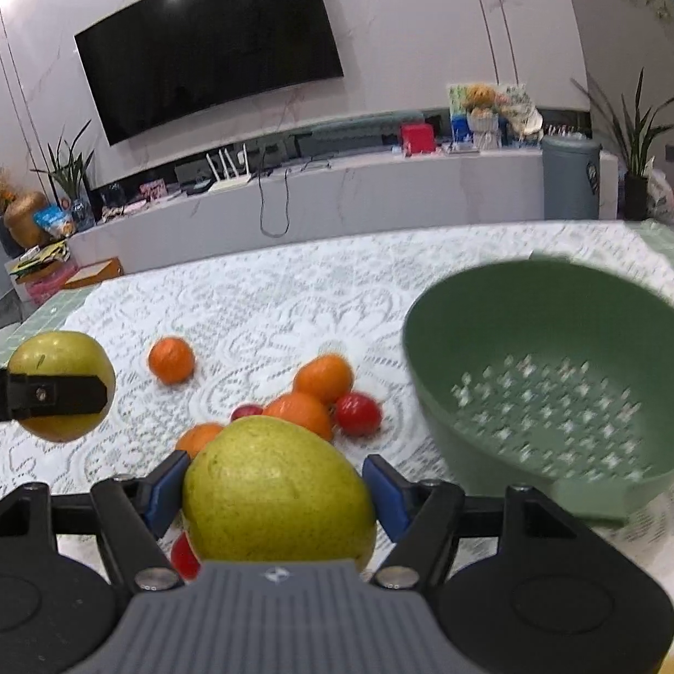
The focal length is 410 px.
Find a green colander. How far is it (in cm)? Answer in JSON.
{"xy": [558, 389], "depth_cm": 25.0}
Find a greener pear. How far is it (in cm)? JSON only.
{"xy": [276, 493], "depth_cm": 10.6}
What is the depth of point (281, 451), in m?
0.116
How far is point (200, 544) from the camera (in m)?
0.109
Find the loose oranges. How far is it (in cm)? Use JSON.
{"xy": [312, 389], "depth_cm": 27.9}
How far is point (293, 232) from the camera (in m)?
1.753
